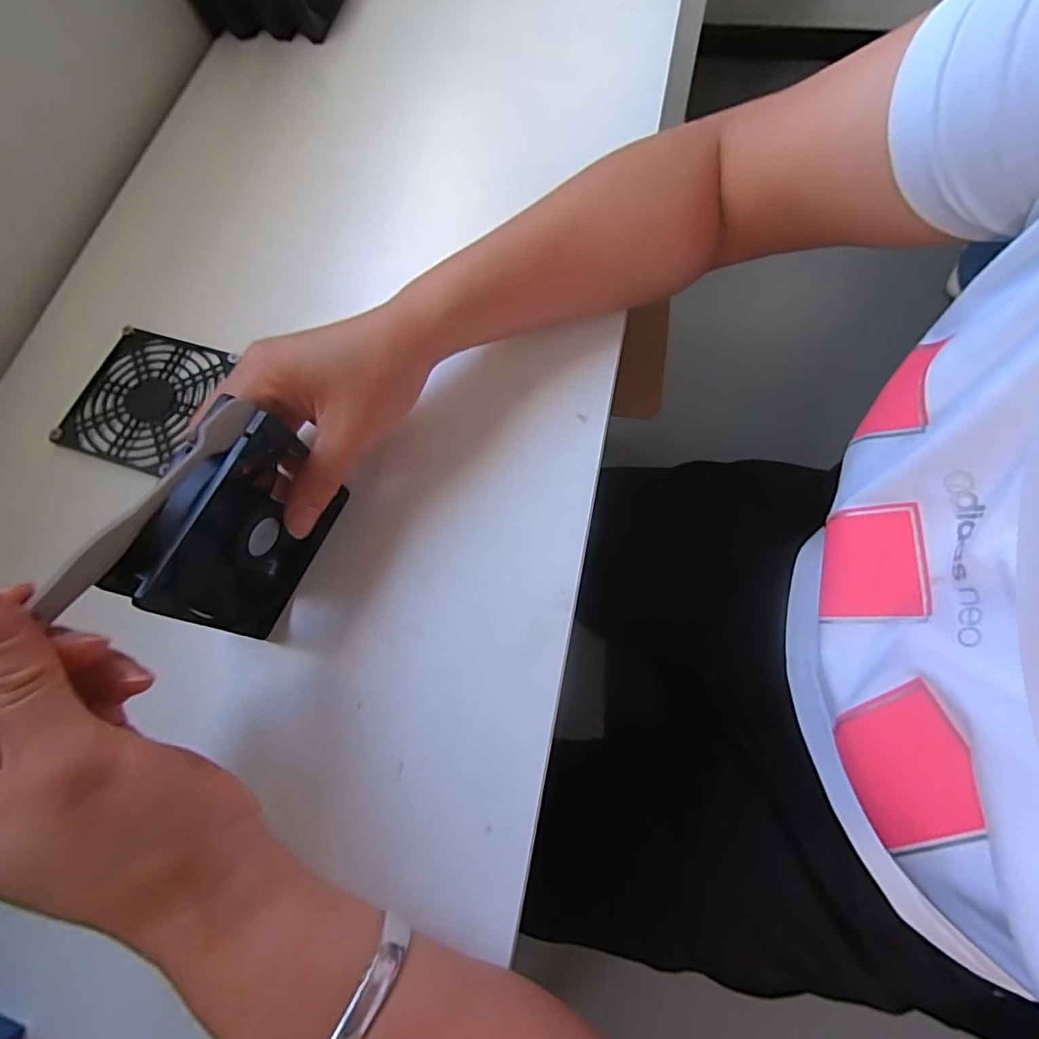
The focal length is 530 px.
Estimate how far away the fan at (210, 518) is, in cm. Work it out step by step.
Edge pixels: (295, 433), (149, 613)
True size ≈ 10.9 cm
Apparent size = √((295 - 149)² + (613 - 433)²) = 232 px
Depth = focal length × true size / apparent size = 530 × 10.9 / 232 = 24.9 cm
